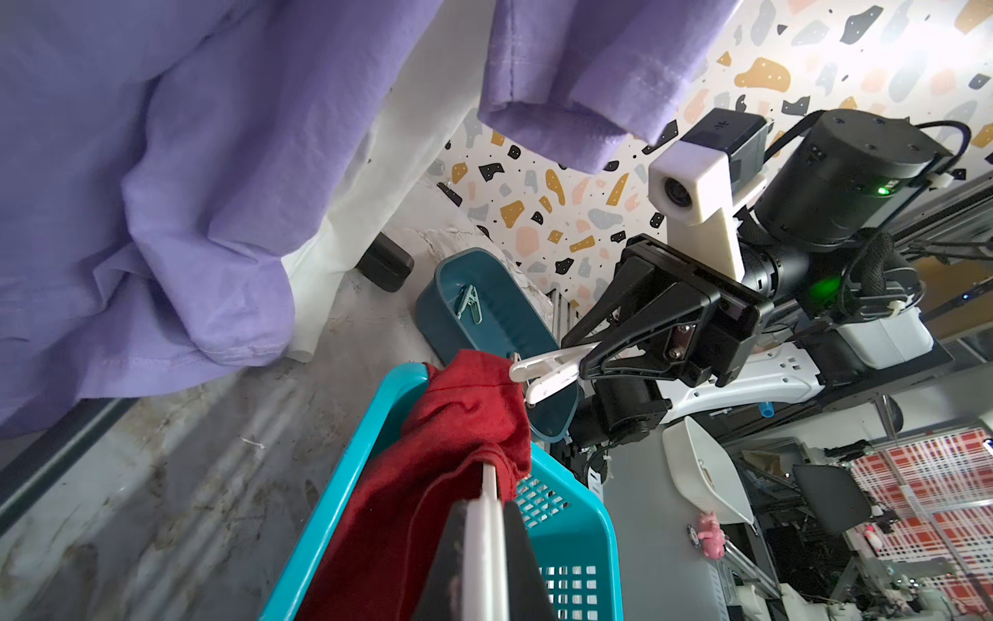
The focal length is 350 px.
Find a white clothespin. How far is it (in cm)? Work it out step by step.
Pixel: (542, 371)
Edges: (550, 352), (564, 387)
Span in pixels = √((564 - 550)² + (387 - 352)²) = 38 px
True span ≈ 2.2 cm
Depth = focal length × true span / span in pixels = 350 × 2.2 / 38 = 20.3 cm
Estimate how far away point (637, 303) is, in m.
0.236
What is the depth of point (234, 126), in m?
0.186
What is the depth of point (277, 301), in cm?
26.3
